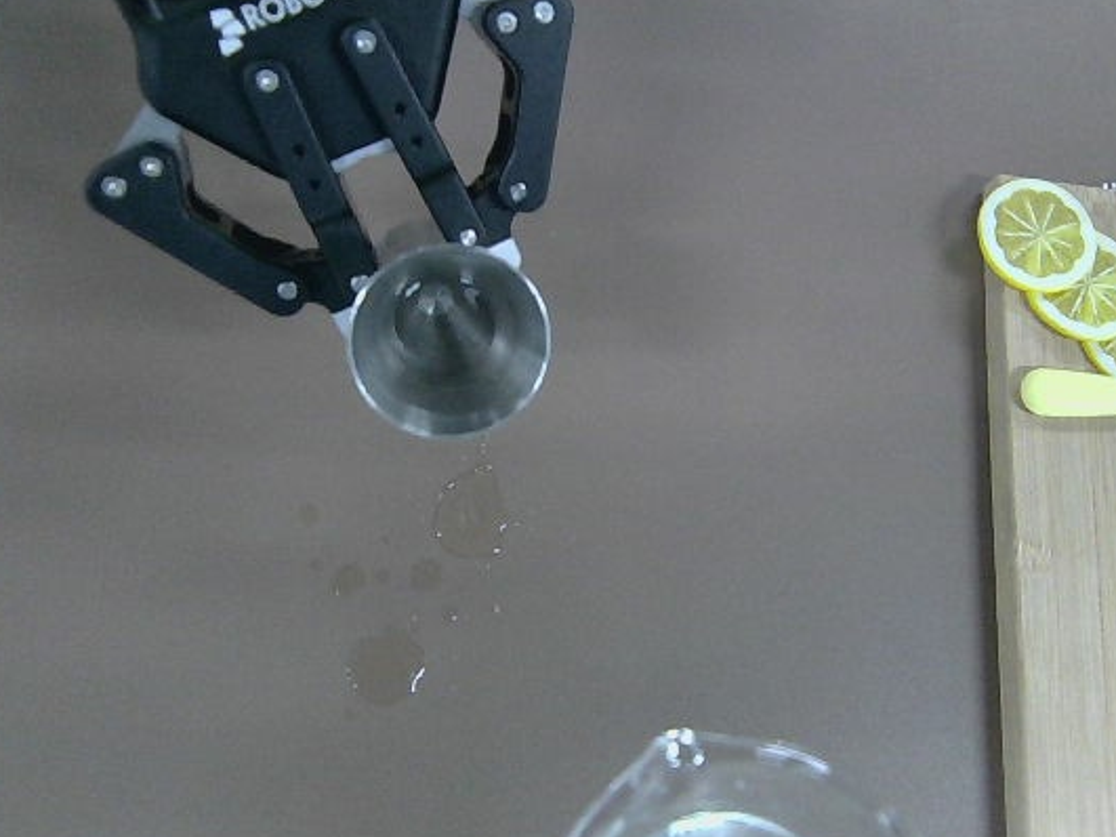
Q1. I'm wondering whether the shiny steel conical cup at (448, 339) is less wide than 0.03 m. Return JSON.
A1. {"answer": false}

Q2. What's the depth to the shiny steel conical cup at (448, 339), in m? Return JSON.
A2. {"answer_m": 0.236}

